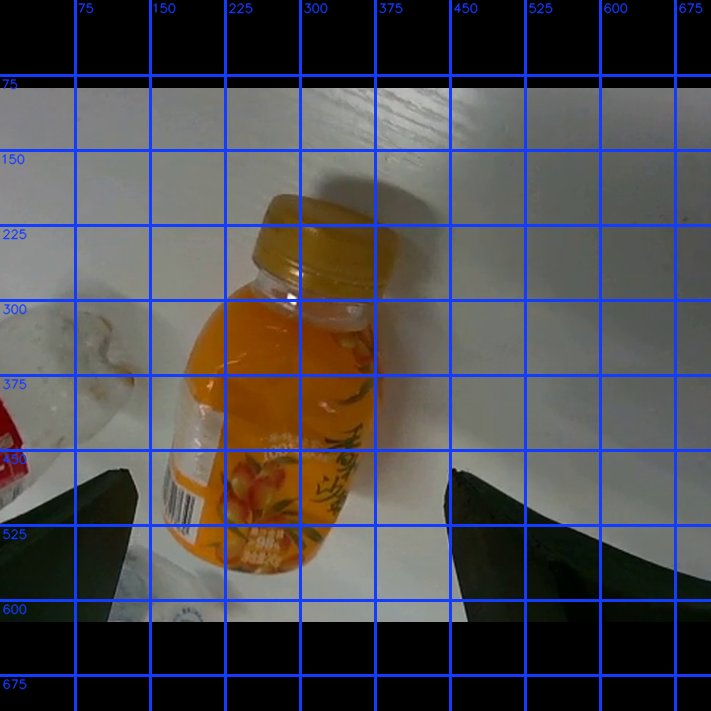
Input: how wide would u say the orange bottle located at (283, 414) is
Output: 60 millimetres
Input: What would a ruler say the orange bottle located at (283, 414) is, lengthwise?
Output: 119 millimetres
